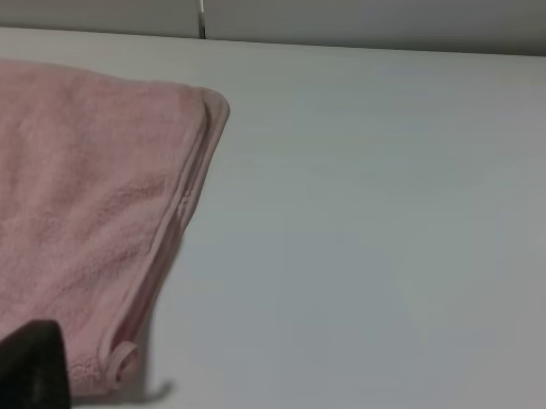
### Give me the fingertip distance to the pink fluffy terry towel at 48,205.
Estimated at 38.6cm.

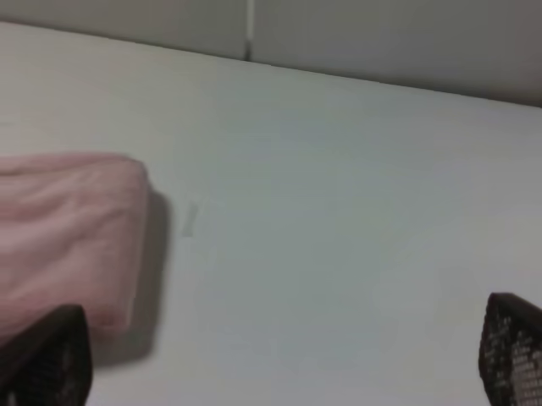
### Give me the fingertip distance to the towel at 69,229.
Estimated at 29.2cm.

